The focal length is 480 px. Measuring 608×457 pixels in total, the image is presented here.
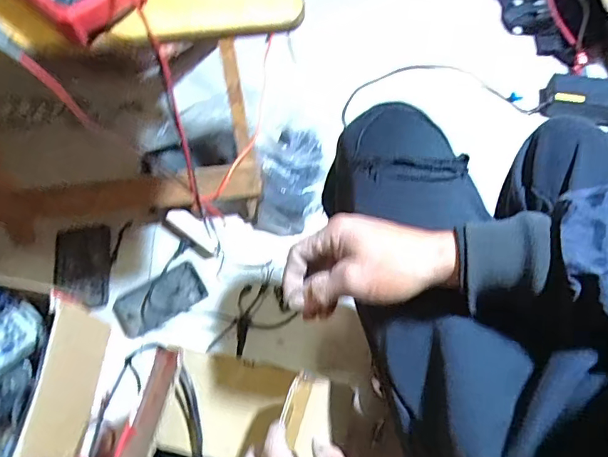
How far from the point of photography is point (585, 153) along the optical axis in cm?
57.0

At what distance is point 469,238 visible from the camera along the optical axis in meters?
0.38

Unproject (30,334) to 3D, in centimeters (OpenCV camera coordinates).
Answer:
(-39.7, 15.4, 72.6)

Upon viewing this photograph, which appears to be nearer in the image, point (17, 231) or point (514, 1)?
point (17, 231)

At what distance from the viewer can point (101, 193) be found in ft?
2.90

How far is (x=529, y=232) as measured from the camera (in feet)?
1.18

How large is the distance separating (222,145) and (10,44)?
1.808 feet

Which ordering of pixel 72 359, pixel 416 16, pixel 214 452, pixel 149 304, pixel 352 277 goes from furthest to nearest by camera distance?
pixel 416 16
pixel 149 304
pixel 72 359
pixel 214 452
pixel 352 277

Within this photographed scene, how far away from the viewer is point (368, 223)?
1.332ft

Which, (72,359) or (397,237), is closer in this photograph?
(397,237)

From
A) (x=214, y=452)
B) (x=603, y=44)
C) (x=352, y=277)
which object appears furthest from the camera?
(x=603, y=44)

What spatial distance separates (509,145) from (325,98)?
3.107 ft

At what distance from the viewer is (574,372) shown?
366mm

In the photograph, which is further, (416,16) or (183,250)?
(416,16)

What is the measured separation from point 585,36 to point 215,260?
929 millimetres

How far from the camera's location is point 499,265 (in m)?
0.36

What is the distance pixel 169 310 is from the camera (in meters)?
0.88

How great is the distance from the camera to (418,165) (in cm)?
45.7

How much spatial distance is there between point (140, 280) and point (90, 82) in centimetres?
39.5

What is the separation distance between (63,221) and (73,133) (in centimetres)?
22.8

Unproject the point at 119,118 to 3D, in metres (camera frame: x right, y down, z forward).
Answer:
(-0.380, -0.226, 1.018)

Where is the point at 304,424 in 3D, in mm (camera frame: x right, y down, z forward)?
(1, 200, 493)

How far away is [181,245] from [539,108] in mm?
810
